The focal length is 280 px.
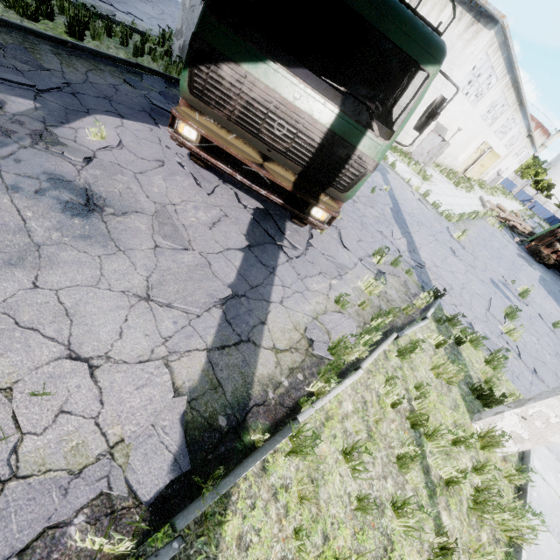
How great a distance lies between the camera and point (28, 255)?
119 inches

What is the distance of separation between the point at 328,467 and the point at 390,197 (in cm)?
1123

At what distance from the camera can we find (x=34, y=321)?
2.67 metres

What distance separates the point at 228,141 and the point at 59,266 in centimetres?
277

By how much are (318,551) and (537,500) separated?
14.5 ft

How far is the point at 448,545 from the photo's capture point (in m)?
3.32

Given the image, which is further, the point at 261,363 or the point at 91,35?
the point at 91,35

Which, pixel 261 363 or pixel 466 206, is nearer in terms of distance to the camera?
pixel 261 363

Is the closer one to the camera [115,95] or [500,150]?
[115,95]

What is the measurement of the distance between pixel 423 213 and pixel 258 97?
38.8ft

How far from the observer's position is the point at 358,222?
27.3 feet

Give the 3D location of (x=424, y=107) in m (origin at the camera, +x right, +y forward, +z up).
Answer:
(9.67, 18.70, 11.54)

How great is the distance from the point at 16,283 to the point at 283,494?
11.2 feet

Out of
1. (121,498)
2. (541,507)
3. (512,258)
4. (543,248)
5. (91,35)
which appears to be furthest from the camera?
(543,248)

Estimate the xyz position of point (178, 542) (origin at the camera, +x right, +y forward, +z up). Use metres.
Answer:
(-0.76, 2.11, -1.98)

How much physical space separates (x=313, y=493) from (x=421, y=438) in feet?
7.03

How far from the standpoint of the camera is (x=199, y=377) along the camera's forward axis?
3.11 m

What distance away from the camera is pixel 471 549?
134 inches

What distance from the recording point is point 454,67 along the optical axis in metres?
17.3

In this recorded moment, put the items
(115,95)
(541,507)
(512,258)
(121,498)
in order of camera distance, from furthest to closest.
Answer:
(512,258), (115,95), (541,507), (121,498)

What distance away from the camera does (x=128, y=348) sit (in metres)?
2.93

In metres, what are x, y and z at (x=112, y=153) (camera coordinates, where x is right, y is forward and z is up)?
(-2.85, 4.77, 2.15)

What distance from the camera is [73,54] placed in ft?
20.4
